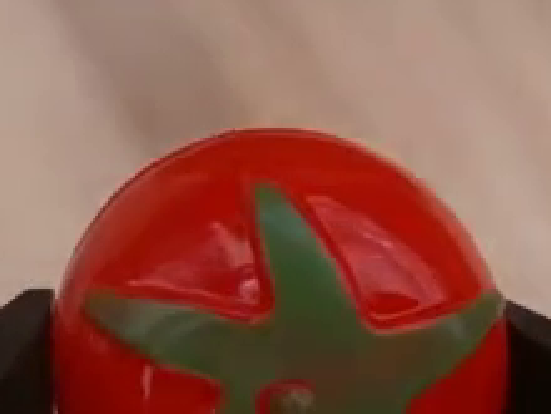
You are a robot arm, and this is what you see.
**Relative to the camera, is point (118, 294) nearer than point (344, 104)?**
Yes.

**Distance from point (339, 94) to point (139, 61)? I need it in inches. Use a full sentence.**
The 3D distance between point (139, 61) and point (339, 94) comes to 2.2 in.

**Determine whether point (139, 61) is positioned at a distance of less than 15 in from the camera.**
Yes.

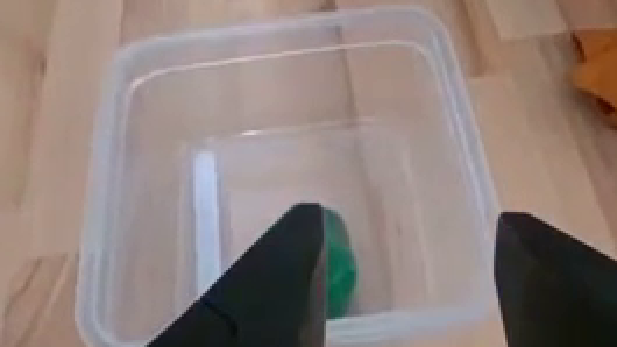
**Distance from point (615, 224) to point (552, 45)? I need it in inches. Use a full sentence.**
The 3D distance between point (552, 45) and point (615, 224) comes to 4.9 in.

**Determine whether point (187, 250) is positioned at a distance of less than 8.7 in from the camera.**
No.

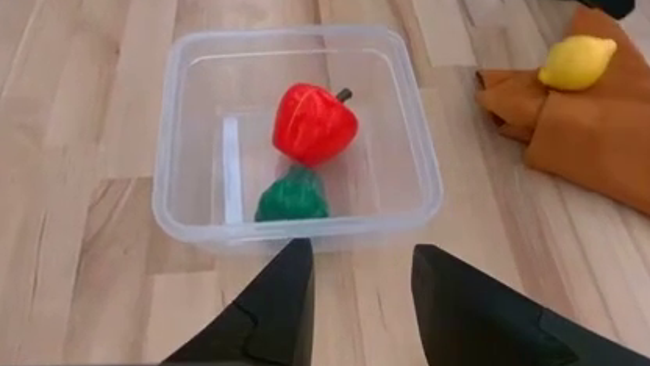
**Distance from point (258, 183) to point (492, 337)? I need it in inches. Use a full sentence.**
The 3D distance between point (492, 337) and point (258, 183) comes to 12.3 in.

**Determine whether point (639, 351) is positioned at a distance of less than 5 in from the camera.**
No.

